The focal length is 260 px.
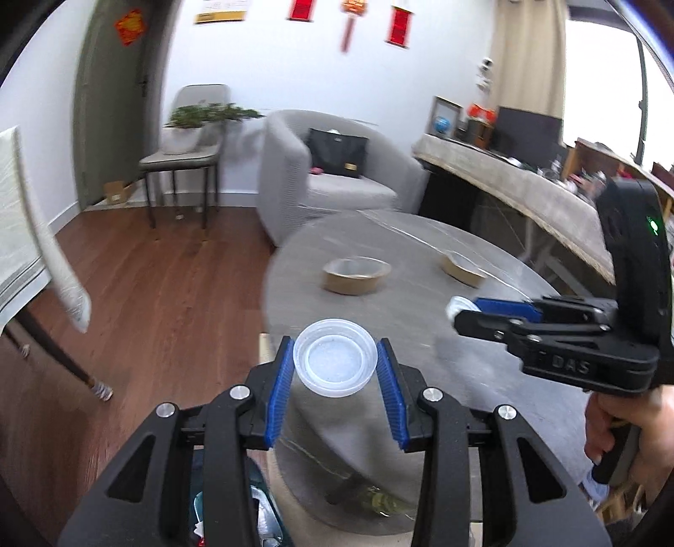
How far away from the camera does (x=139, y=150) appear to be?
1.726 m

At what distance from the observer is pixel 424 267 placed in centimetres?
30.9

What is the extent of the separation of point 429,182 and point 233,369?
147.4 centimetres

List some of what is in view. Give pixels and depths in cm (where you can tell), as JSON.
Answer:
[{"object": "clear plastic lid", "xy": [335, 363]}, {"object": "round grey table", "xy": [421, 328], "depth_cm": 21.8}]

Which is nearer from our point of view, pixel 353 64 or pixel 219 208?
pixel 353 64

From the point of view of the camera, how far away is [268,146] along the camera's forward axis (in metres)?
1.004

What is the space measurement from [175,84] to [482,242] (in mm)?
1769

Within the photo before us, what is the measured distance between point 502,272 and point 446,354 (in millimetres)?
248

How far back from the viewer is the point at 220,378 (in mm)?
652

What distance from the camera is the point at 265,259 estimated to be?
116.2 cm

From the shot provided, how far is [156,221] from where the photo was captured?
128.3cm

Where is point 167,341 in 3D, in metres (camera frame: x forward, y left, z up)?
(0.696, 0.544, -0.205)

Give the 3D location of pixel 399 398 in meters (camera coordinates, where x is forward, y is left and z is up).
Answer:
(0.077, -0.021, -0.039)

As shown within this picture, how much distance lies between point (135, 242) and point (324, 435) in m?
1.462

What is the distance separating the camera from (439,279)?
0.293m

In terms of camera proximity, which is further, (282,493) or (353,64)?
(353,64)

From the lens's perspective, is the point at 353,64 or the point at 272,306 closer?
the point at 272,306

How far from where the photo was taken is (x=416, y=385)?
8.3 cm
